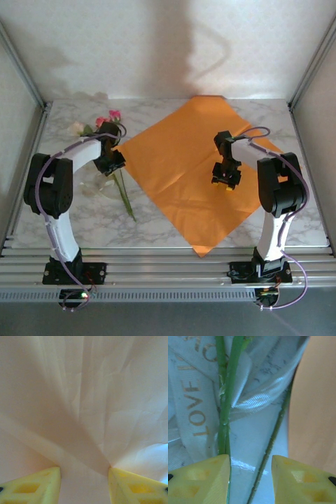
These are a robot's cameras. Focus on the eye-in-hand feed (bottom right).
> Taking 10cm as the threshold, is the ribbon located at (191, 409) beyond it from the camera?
No
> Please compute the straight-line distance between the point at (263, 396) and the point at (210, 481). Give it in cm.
6cm
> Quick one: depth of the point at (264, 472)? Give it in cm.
12cm
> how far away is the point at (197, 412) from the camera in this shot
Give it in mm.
88mm
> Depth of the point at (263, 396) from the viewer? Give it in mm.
92mm
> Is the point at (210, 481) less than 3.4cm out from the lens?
No
